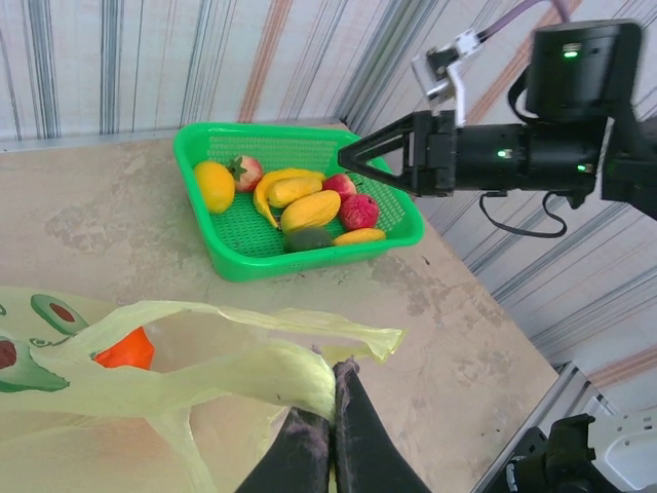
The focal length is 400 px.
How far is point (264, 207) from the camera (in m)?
0.640
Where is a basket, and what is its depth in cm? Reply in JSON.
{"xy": [233, 231], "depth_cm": 61.6}
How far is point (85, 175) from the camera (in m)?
0.574
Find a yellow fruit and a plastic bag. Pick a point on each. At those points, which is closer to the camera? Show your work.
Yellow fruit: pixel (216, 180), depth ≈ 59.0 cm
Plastic bag: pixel (87, 426), depth ≈ 38.5 cm
Compare the depths: 38.5 < 59.0
Closer to the camera: plastic bag
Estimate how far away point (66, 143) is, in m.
0.612
